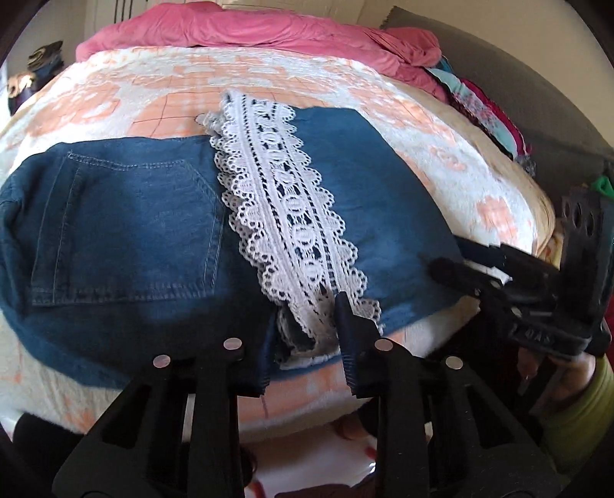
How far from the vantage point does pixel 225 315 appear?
0.10 meters

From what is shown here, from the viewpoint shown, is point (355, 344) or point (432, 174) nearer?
point (355, 344)

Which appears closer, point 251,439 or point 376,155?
point 251,439

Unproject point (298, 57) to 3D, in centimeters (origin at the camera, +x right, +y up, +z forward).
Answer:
(-2.5, 53.1, 51.6)

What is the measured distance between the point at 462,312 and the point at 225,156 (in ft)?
0.74

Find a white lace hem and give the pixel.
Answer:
(284, 215)

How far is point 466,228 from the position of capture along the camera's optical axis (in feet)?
0.71

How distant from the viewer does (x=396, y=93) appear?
19.38 inches

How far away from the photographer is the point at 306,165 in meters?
0.16

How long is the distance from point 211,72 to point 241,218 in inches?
14.71

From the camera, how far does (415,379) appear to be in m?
0.06

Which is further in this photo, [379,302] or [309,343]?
[379,302]

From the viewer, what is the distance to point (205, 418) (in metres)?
0.04

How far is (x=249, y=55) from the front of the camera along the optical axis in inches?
17.25

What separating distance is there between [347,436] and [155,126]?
25.87 inches

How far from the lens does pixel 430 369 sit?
6.4cm

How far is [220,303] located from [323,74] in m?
0.53

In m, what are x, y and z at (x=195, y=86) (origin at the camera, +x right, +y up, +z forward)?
(-0.166, 0.236, 0.263)
